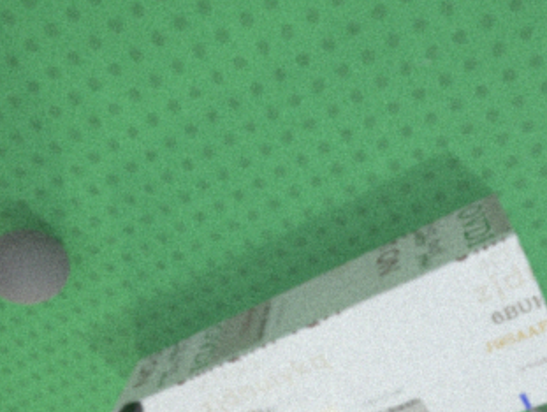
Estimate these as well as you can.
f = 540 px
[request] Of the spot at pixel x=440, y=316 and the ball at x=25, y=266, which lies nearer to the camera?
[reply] spot at pixel x=440, y=316
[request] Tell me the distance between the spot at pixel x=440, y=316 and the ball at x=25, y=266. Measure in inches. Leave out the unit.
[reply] 8.2
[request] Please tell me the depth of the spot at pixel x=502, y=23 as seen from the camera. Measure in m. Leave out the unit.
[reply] 0.238
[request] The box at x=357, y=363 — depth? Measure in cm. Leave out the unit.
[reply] 27.0
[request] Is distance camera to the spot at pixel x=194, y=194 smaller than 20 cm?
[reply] No.
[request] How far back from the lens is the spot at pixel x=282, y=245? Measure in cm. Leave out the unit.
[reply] 30.1
